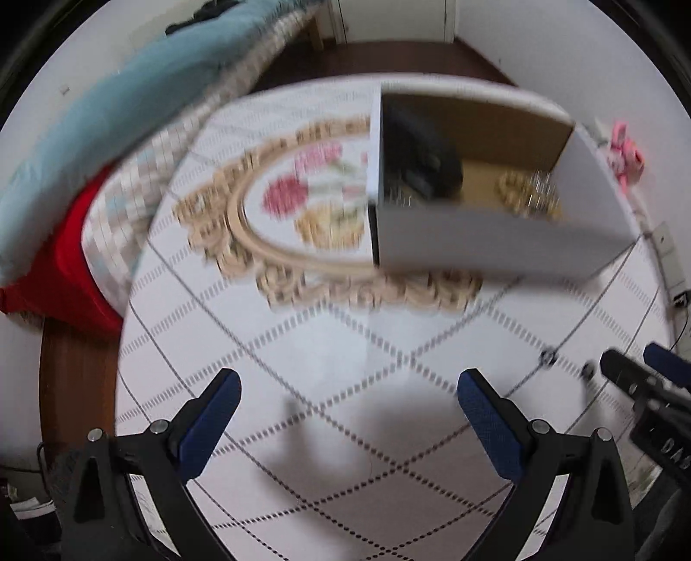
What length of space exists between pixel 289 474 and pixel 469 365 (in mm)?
131

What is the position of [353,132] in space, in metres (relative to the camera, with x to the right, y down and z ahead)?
(0.007, -0.162, 0.232)

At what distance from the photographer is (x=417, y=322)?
0.522 feet

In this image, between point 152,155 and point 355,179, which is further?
point 152,155

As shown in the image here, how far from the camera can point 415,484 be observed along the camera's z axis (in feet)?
0.40

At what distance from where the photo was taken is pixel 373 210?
0.12 meters

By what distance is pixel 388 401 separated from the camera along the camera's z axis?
145mm

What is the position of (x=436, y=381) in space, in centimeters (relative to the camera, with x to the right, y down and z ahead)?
(5.3, 5.3, 14.5)

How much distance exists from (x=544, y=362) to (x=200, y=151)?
0.41 metres

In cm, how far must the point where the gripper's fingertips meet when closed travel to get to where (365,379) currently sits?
2.9

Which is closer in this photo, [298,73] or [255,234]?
[255,234]

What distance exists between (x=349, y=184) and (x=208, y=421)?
194 mm

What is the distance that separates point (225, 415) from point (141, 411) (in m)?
0.15

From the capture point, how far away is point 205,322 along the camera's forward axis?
0.18m

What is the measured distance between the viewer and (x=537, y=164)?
0.18 metres

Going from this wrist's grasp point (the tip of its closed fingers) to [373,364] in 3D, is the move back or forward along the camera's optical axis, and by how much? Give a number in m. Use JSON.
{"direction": "forward", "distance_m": 0.023}

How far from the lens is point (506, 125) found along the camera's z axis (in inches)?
6.05

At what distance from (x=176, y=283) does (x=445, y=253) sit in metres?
0.21

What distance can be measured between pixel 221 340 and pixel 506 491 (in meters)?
0.22

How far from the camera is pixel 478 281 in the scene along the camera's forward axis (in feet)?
0.53

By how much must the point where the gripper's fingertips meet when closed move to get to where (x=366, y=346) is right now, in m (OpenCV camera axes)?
(0.012, -0.002, 0.027)

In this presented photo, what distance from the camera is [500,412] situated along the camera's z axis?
73 millimetres

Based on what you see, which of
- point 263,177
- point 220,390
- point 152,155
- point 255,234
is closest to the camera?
point 220,390

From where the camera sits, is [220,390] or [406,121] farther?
[406,121]

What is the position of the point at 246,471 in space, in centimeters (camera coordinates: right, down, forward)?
(-6.6, 11.8, 13.7)

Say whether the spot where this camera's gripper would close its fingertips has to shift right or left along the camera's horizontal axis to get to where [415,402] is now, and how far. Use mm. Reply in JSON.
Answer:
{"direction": "right", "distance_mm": 41}

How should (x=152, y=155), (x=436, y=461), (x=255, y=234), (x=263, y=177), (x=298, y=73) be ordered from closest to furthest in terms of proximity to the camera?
(x=436, y=461), (x=255, y=234), (x=263, y=177), (x=152, y=155), (x=298, y=73)
